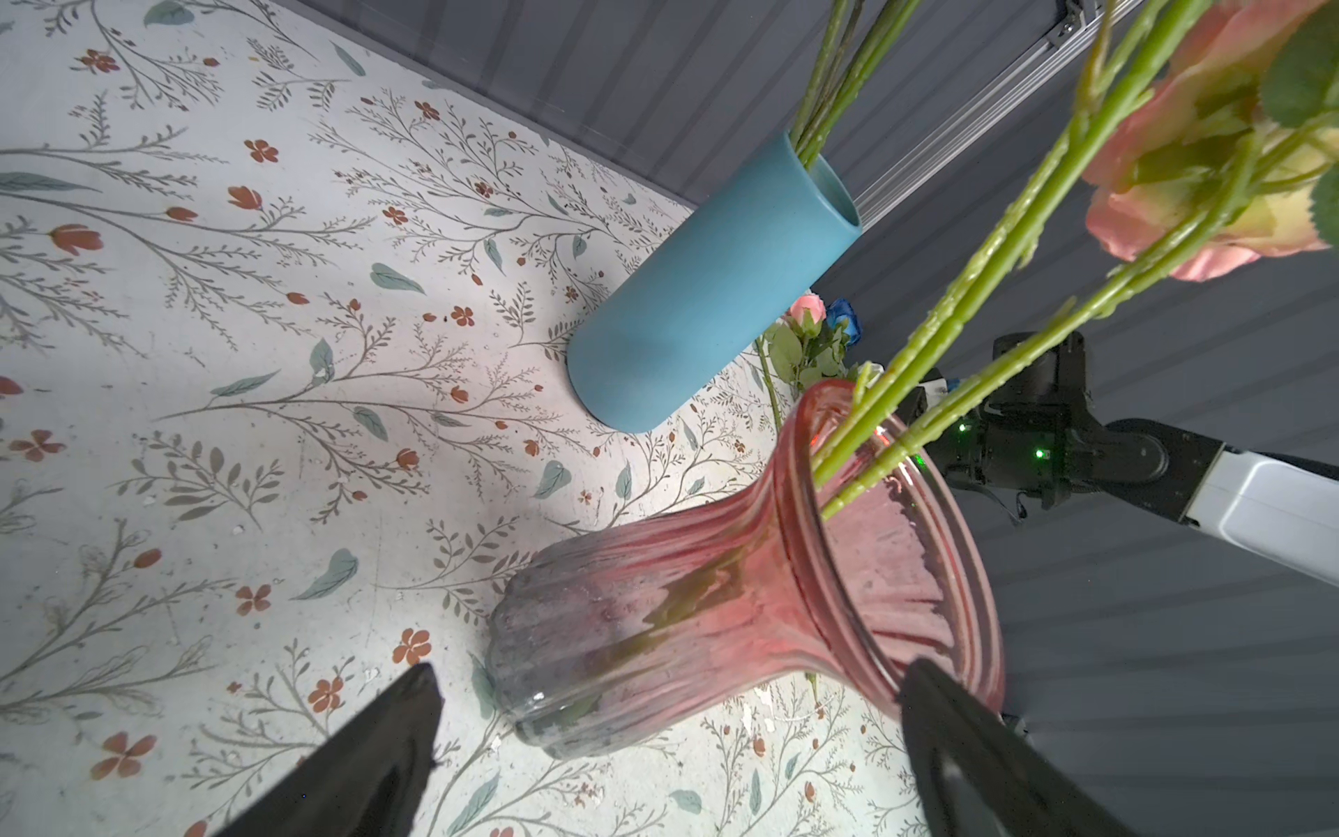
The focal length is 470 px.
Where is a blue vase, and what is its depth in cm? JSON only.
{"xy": [774, 228], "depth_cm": 25.2}
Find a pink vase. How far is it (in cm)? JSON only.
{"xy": [662, 612], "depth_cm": 17.6}
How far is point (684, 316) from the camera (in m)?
0.295
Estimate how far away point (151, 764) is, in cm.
16.7
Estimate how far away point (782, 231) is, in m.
0.251
